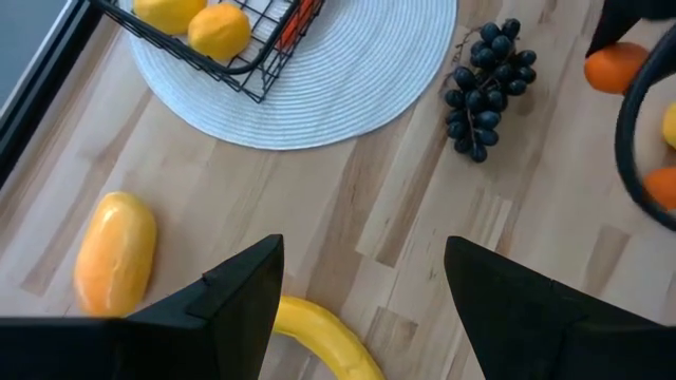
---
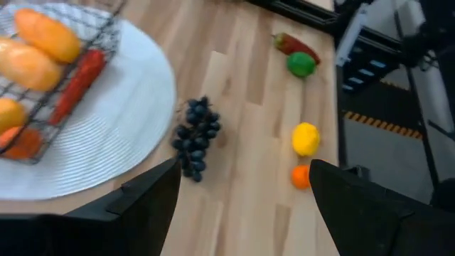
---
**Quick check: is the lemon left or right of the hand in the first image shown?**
Left

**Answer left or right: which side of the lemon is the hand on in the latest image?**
Left

